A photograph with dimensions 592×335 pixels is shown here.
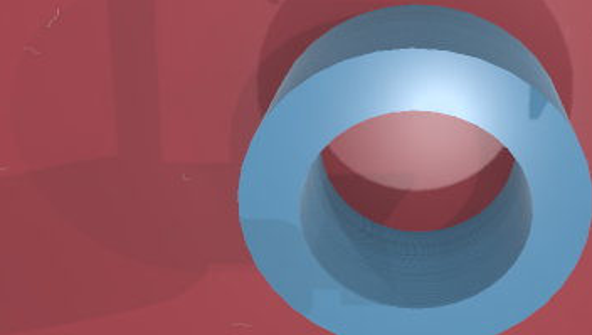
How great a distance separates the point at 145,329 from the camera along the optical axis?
0.326 metres

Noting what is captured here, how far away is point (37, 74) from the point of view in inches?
10.73

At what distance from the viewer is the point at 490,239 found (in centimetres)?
24.7

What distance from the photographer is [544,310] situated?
286mm
